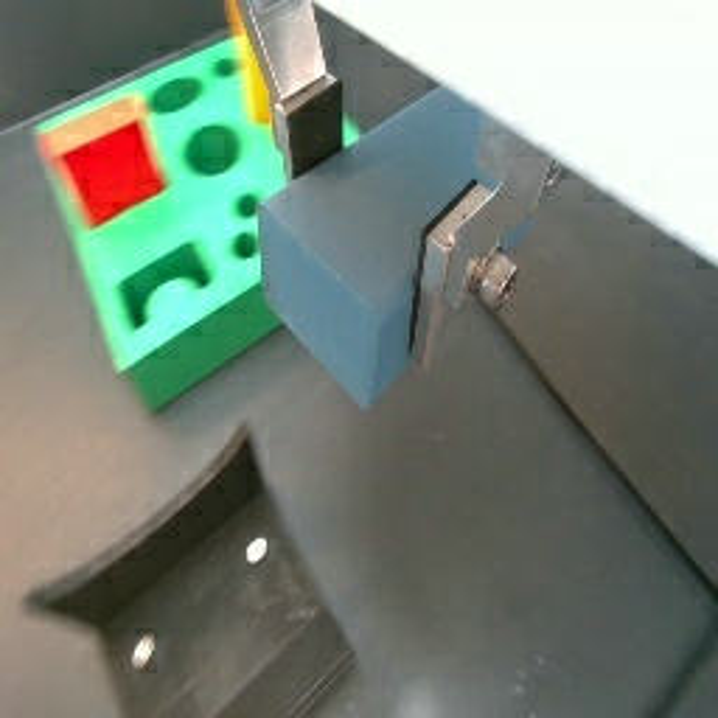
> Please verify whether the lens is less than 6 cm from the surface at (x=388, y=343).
no
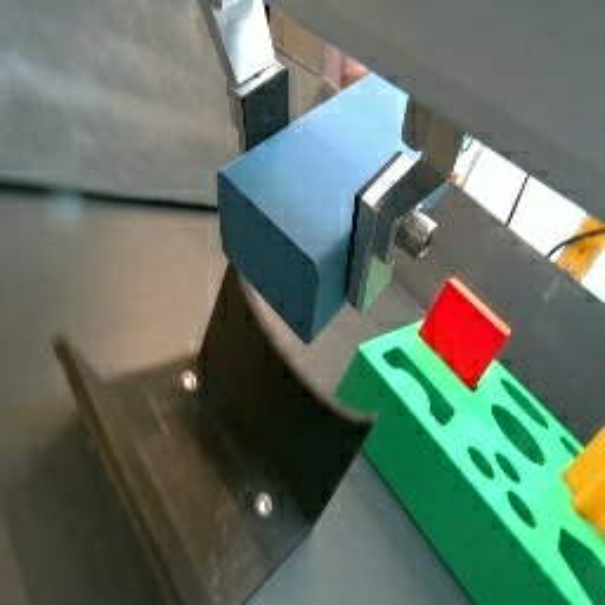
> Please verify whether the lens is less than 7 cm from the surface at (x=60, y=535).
no
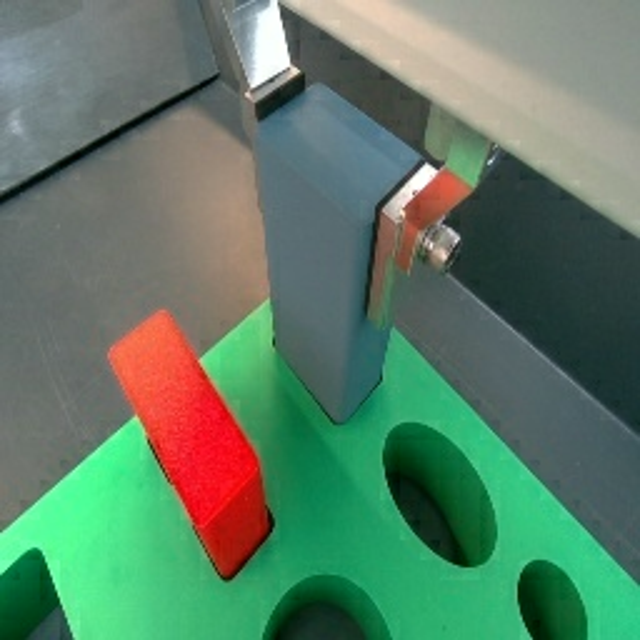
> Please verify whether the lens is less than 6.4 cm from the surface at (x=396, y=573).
no
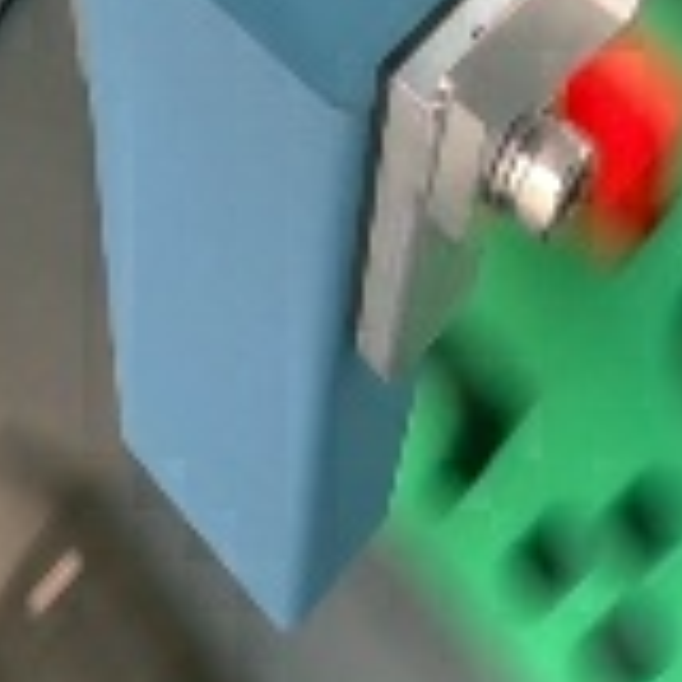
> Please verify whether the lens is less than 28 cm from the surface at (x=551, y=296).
no
